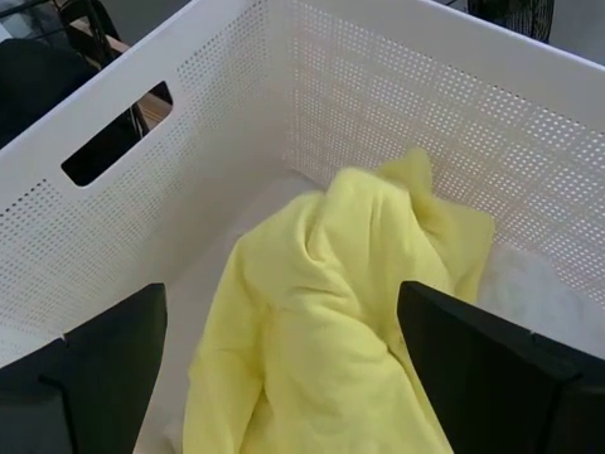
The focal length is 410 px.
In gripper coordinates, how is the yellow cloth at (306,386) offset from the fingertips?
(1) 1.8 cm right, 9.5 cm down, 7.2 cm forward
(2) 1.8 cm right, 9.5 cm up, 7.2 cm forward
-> 1
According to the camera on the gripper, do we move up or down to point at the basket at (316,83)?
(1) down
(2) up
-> 2
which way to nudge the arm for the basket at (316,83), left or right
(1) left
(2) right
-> 2
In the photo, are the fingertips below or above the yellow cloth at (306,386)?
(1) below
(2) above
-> 2
